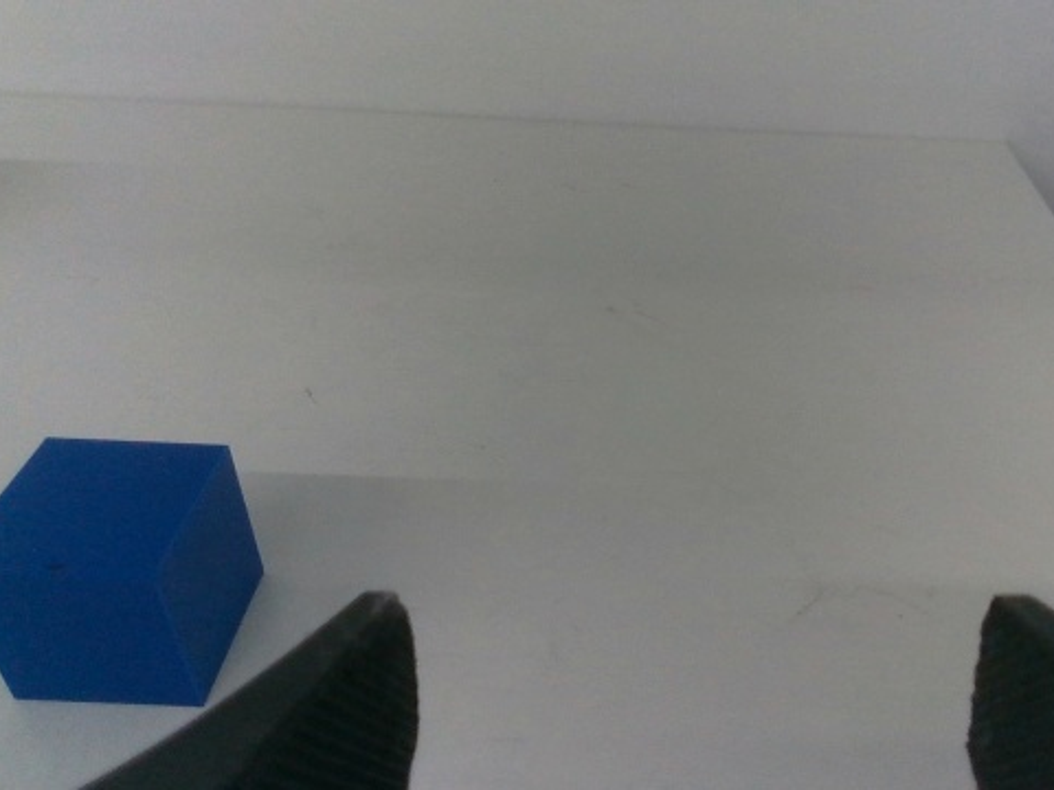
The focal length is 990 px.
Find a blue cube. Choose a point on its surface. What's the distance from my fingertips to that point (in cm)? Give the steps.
Where the fingertips would meet: at (703, 657), depth ≈ 11.9 cm
Blue cube: at (104, 569), depth ≈ 24.0 cm
Ahead = object depth − fingertip depth = 24.0 − 11.9 = 12.1 cm
Right of the fingertips ≈ -13.7 cm
Down from the fingertips ≈ 1.1 cm
Total distance = √(ahead² + right² + down²) = √(12.1² + (-13.7)² + 1.1²) = 18.3 cm
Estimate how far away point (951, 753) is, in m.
0.267
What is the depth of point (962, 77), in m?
0.599
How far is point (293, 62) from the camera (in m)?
0.603
